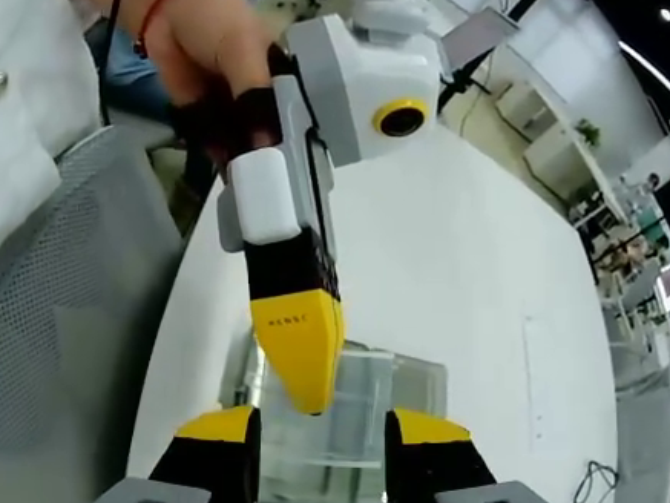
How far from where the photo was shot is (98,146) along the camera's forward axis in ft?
0.557

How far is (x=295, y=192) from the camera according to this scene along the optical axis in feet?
0.353

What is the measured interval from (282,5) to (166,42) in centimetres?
341.1

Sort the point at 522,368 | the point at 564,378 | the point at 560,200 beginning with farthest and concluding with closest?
the point at 560,200 > the point at 564,378 > the point at 522,368

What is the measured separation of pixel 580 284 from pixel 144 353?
1074 millimetres

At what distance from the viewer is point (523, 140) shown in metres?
3.954

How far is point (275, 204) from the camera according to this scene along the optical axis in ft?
0.349

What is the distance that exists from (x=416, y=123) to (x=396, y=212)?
1.137 ft

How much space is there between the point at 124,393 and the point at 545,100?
4686 mm

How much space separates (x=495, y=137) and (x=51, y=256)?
3941mm

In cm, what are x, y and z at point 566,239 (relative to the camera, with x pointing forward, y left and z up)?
(88.2, -77.0, 4.8)

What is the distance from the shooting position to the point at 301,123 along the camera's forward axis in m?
0.125

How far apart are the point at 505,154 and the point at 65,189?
374.6 centimetres

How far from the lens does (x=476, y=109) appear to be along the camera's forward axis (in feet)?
11.328

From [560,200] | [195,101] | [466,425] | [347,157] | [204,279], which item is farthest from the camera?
[560,200]

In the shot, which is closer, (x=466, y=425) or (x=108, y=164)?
(x=108, y=164)

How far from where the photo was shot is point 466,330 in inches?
17.48

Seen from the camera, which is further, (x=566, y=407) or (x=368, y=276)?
(x=566, y=407)

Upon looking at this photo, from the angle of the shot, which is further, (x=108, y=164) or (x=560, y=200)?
(x=560, y=200)

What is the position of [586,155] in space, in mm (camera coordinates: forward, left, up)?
(2734, -2832, 1113)

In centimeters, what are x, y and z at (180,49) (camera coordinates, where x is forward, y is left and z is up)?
(13.6, 8.2, 11.1)

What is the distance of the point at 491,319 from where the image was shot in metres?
0.483

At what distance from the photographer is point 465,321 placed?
45.1cm
